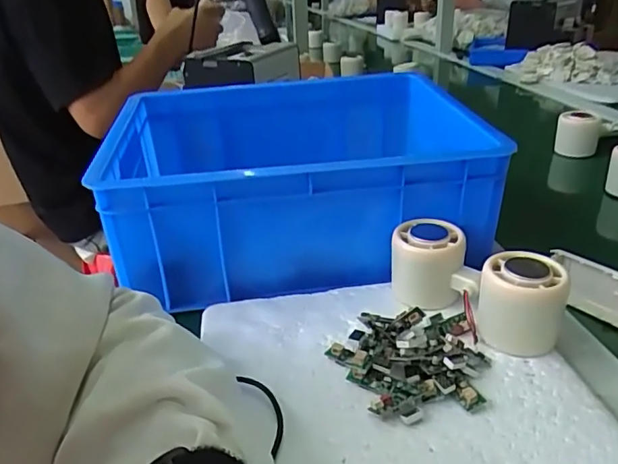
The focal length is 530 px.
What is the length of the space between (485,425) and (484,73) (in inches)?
48.51

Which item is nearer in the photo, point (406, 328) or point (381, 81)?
point (406, 328)

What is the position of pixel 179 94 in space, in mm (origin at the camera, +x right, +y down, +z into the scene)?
(-149, -158, 610)

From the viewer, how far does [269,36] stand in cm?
80.3

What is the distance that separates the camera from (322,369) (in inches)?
14.21

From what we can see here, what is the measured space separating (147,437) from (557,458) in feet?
0.714

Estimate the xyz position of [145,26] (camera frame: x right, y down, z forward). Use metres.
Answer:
(-0.597, -0.750, 1.935)

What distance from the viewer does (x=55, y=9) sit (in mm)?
899

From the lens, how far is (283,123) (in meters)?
0.627

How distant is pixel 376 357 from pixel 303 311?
0.093m

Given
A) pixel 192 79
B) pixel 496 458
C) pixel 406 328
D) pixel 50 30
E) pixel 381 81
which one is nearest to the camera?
pixel 496 458

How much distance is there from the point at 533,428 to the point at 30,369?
0.275 m

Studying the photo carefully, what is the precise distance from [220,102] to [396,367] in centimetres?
38.4

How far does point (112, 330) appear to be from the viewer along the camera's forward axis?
30.3cm

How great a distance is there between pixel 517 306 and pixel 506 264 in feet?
0.096

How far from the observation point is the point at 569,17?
1.258m

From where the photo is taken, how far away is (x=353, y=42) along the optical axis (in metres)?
2.687

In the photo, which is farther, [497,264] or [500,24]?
[500,24]

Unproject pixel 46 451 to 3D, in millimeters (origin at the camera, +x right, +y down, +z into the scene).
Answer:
(-141, 118, 285)

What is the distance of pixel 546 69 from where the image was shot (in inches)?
45.30

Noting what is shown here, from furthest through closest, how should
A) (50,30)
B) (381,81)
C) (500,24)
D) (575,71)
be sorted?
(500,24), (575,71), (50,30), (381,81)

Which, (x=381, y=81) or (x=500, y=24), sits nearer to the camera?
(x=381, y=81)

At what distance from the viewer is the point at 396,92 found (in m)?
0.591
